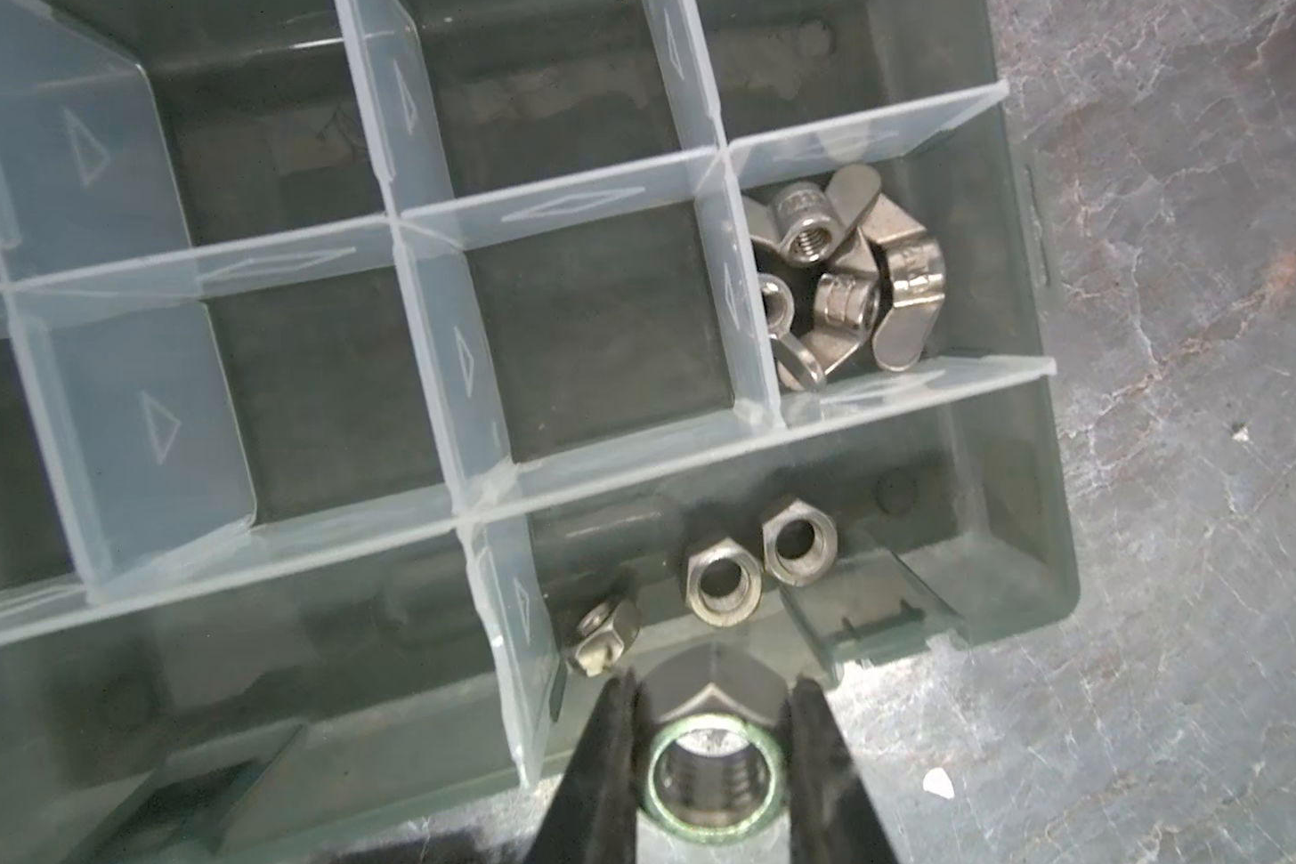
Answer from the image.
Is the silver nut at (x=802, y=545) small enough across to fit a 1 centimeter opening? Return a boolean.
False
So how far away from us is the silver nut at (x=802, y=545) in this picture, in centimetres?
About 19.0 centimeters
